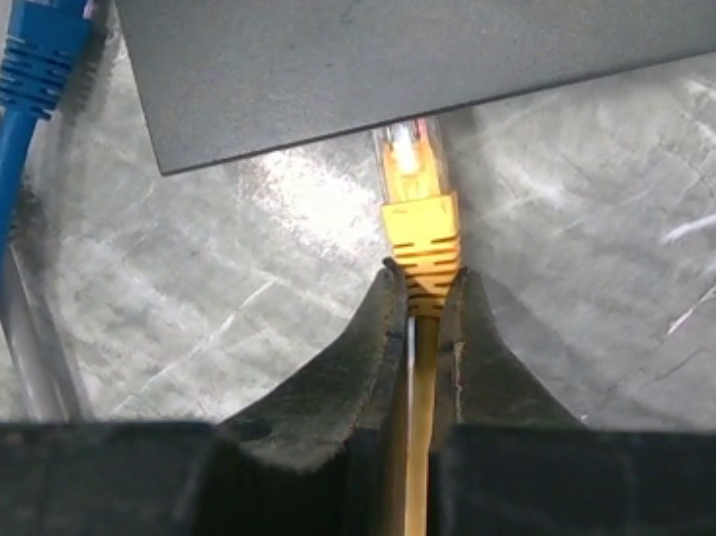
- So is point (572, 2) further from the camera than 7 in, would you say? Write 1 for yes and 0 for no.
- 0
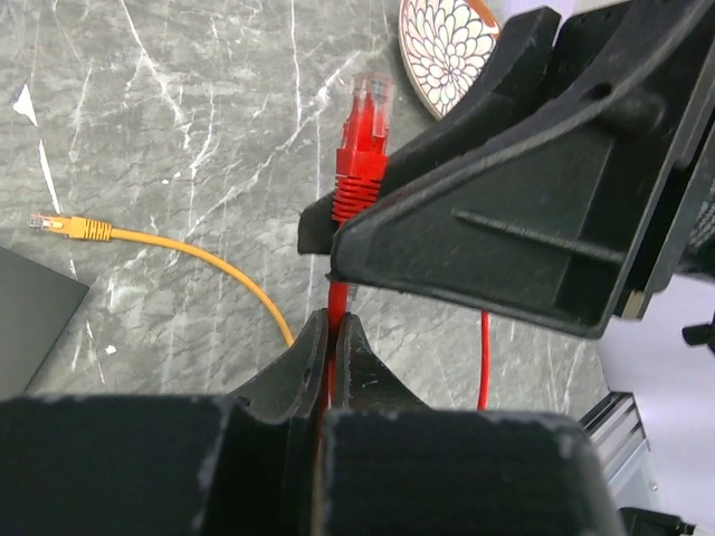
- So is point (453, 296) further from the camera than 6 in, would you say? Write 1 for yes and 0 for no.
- 0
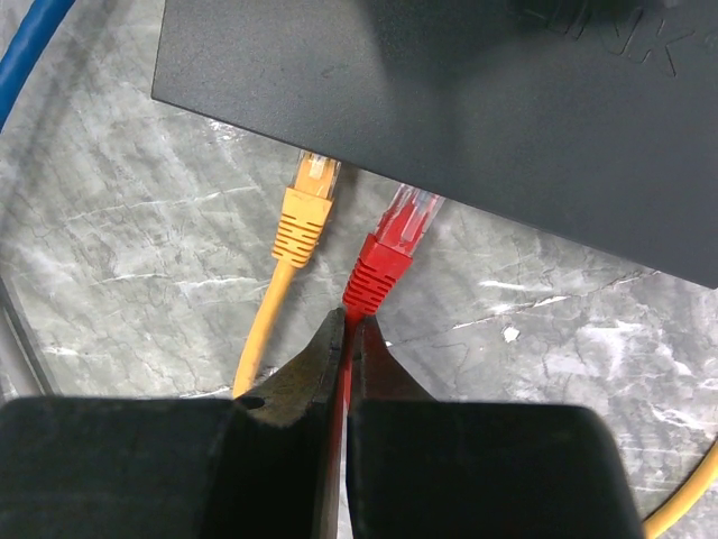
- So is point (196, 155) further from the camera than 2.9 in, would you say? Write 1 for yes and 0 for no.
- 1
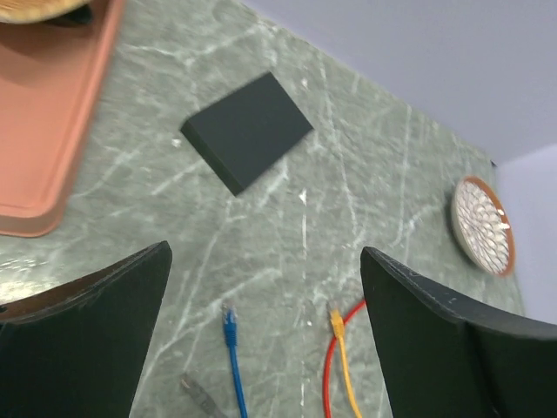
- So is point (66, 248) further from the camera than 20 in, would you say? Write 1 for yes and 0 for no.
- 0
